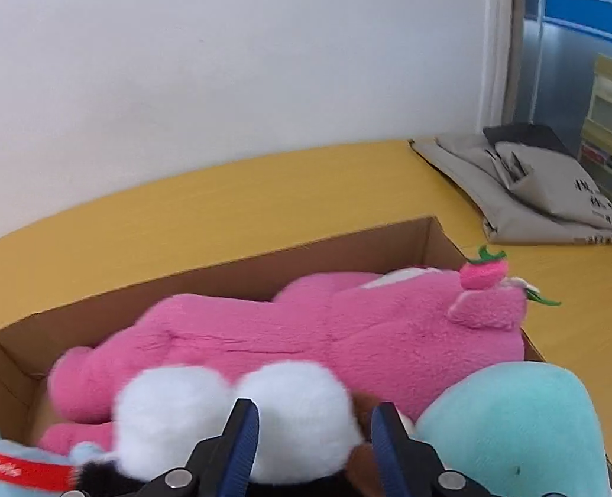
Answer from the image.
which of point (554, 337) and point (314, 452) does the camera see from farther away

Point (554, 337).

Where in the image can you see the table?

(191, 213)

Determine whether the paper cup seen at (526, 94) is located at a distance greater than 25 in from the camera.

Not in the image.

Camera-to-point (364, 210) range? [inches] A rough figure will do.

20 in.

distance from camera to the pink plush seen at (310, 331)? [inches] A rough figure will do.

8 in.

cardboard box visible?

Yep.

